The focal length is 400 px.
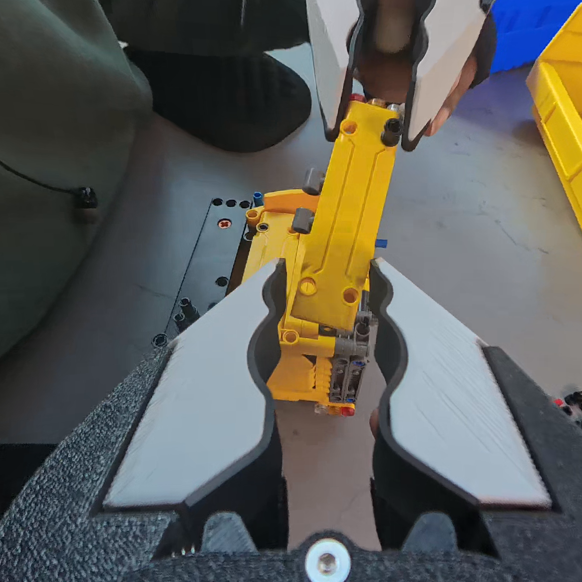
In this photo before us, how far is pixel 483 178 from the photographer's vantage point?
0.373m

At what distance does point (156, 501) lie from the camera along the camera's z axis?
64 mm

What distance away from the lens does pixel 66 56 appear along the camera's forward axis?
25.1 cm

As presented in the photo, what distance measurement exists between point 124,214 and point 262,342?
26.0 cm

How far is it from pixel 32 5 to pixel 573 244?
0.416 metres

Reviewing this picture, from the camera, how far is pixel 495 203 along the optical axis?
35.7 cm

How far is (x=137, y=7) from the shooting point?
1.145 feet

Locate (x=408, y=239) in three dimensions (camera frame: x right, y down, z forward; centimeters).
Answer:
(10.0, -4.2, 32.8)

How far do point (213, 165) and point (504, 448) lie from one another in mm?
335

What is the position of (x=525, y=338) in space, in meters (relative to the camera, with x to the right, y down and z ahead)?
(0.177, 0.036, 0.285)

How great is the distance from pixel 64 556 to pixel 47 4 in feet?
1.020

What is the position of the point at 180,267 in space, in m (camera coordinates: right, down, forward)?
(-0.077, -0.016, 0.300)

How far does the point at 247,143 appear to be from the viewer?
0.361 m

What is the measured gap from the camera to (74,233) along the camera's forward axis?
0.884ft

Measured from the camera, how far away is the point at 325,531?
0.673 feet

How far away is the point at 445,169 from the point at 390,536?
0.313 metres

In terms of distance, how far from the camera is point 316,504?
0.731ft

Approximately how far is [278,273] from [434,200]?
0.906 ft
